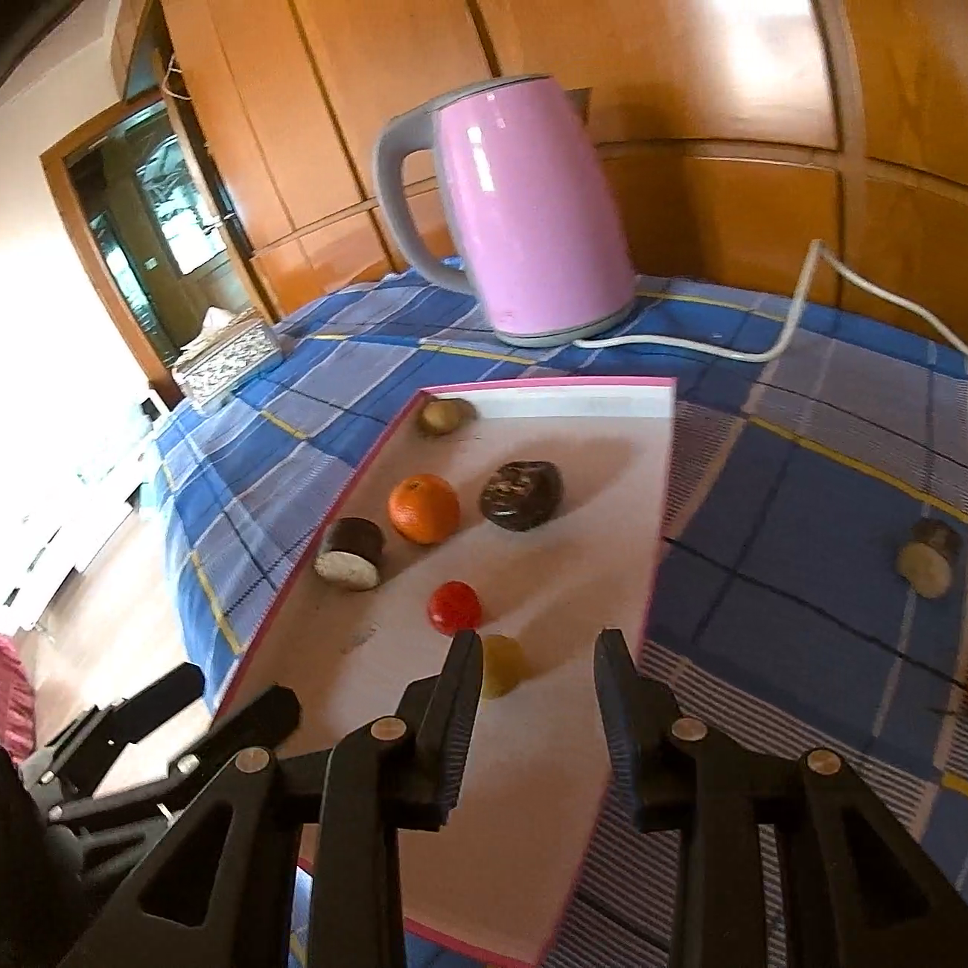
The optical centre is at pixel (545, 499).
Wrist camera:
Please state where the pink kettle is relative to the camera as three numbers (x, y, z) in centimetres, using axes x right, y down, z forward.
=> (-0.9, -23.3, 29.6)
